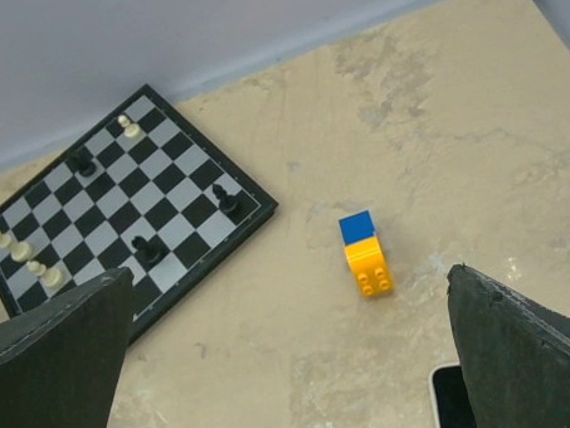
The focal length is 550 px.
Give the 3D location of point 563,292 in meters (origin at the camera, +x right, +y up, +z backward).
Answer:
(0.247, -0.070, -0.480)

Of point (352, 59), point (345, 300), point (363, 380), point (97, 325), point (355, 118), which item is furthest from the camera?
point (352, 59)

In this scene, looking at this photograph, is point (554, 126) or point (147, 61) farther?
point (147, 61)

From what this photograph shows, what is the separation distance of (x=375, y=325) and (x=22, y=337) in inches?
17.70

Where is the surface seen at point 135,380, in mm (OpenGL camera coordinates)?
(-156, -174, -570)

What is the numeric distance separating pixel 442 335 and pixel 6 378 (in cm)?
45.7

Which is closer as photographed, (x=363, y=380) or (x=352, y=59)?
(x=363, y=380)

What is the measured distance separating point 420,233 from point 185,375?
278 mm

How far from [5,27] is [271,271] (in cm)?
44.7

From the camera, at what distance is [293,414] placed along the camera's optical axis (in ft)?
1.644

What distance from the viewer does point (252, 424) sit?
0.508m

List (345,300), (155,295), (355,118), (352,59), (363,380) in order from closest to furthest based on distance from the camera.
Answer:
(363,380)
(345,300)
(155,295)
(355,118)
(352,59)

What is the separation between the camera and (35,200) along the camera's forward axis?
0.728m

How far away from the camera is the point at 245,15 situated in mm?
718

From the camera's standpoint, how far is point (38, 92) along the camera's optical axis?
756 mm

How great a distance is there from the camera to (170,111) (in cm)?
73.0

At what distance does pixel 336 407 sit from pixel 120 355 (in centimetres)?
38.9

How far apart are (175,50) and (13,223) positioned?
31.4cm

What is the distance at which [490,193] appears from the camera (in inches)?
21.61

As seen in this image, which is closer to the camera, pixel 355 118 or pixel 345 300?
pixel 345 300

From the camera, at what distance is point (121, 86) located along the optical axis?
0.773 m

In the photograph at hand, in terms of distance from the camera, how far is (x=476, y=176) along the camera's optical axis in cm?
56.3

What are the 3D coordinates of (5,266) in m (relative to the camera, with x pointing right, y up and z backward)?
(-0.350, -0.065, -0.684)
